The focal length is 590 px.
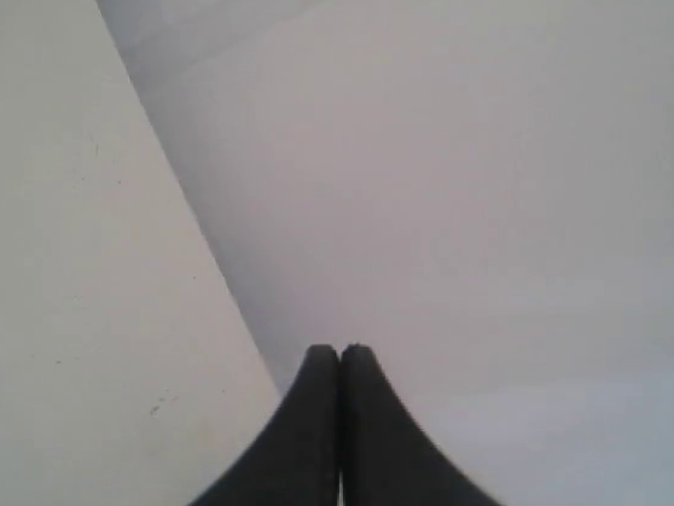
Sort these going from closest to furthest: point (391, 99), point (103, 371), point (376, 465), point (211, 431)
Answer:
point (376, 465), point (103, 371), point (211, 431), point (391, 99)

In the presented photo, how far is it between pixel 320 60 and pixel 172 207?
255 millimetres

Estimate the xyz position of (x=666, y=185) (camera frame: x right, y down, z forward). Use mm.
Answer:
(378, -78, 692)

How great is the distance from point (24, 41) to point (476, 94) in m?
0.477

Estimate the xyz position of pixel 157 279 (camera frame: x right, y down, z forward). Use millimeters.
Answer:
(-188, 28, 624)

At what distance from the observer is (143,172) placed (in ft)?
2.259

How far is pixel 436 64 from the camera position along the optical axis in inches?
27.32

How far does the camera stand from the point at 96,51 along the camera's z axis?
0.682 meters

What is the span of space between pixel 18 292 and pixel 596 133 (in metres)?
0.609

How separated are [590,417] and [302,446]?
2.581 ft

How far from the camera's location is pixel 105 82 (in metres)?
0.678

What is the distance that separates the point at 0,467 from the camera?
350 mm

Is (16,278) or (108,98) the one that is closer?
(16,278)

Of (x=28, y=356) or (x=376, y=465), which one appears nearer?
(x=376, y=465)

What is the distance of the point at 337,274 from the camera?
77.5 centimetres

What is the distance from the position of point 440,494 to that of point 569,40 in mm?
702

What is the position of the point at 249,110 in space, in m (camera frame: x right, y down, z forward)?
(-0.110, -0.179, 0.738)

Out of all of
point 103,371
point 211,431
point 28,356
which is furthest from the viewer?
point 211,431

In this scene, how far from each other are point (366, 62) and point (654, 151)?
346 millimetres

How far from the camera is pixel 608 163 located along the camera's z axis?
27.33 inches

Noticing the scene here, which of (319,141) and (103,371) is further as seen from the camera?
(319,141)

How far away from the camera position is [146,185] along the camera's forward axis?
0.682 metres

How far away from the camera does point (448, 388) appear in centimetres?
79.2
